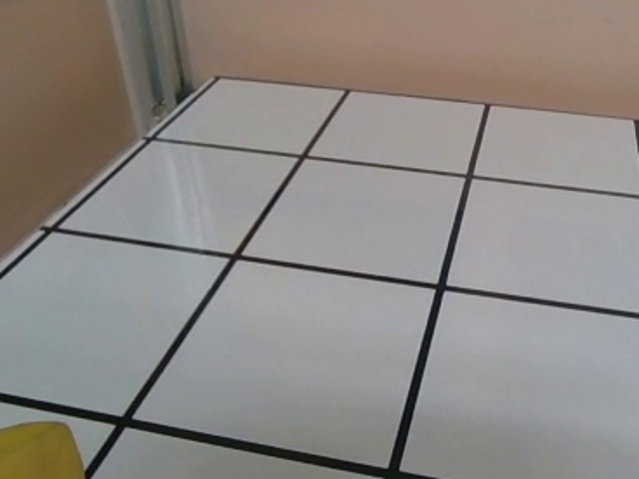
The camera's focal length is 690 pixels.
- The spot at pixel column 355, row 78 from the spot at pixel column 601, row 448, distance, in cm? Format: JSON
- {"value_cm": 34}
- From where this photo was taken, how far away is the spot at pixel column 21, row 464, in cm? Format: JSON
- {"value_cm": 9}
- Estimate the camera's range to the spot at pixel column 417, row 45. Use cm. Format: JSON
- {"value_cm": 48}
- At what distance from the camera does the spot at pixel column 115, row 217 appear, in cm? Format: JSON
- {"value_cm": 37}
- How far is the spot at pixel column 21, row 464 away from the spot at pixel column 584, row 111, in cm? Format: JSON
- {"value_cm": 45}
- Checking: how far is the spot at pixel column 115, row 217 from the spot at pixel column 417, row 45, in cm? Format: JSON
- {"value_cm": 24}
